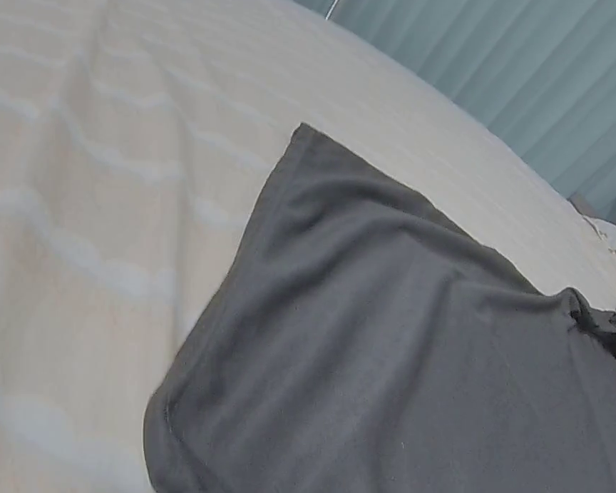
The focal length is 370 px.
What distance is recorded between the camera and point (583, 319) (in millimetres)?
429

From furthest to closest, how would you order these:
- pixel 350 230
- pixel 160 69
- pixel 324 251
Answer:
1. pixel 160 69
2. pixel 350 230
3. pixel 324 251

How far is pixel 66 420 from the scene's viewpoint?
102 millimetres

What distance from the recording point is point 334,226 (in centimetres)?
24.8

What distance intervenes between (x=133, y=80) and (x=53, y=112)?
102 millimetres

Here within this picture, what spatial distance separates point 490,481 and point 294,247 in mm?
175

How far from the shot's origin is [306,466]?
0.414 ft

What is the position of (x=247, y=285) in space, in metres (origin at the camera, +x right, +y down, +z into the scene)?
(-0.029, 0.018, 0.177)

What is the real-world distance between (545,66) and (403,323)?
167.0 cm

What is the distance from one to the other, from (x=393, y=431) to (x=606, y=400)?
36.9cm

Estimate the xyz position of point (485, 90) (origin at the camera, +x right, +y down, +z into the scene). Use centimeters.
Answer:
(71.8, -67.4, 148.4)

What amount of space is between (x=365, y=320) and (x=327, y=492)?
0.329 ft

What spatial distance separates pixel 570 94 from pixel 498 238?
4.688 feet

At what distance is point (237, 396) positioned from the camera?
13.3cm

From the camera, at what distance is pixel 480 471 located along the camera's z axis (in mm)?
170

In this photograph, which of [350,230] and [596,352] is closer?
[350,230]

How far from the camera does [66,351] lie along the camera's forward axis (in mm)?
120

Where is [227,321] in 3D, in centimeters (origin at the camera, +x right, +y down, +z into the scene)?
(-3.5, 3.1, 15.5)

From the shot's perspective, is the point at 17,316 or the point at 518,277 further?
the point at 518,277

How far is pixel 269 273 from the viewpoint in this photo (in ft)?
0.620

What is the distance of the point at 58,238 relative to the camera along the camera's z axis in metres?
0.152

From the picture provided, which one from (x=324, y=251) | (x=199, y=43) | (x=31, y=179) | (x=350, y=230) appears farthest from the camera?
(x=199, y=43)

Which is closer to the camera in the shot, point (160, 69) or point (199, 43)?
point (160, 69)
